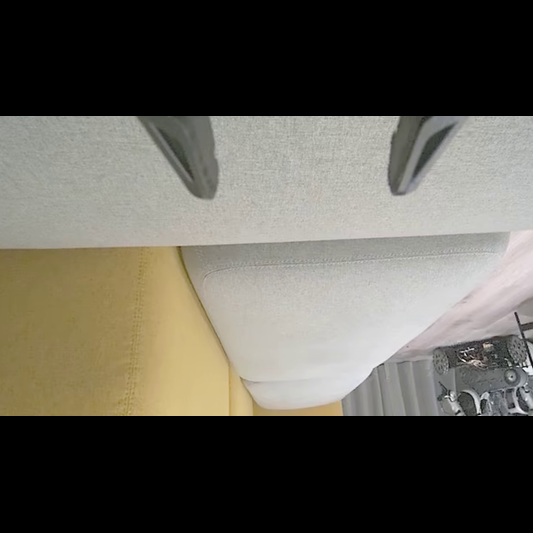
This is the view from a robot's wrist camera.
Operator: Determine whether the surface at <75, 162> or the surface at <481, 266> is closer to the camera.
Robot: The surface at <75, 162> is closer.
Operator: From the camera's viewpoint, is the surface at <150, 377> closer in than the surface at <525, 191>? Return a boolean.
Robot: False
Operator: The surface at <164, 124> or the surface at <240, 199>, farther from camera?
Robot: The surface at <240, 199> is the farther one.
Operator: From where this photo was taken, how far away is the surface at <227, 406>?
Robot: 1.568 m or so.
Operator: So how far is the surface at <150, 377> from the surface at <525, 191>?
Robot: Around 0.513 m.
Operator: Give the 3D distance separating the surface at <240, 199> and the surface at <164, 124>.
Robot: About 0.302 m.
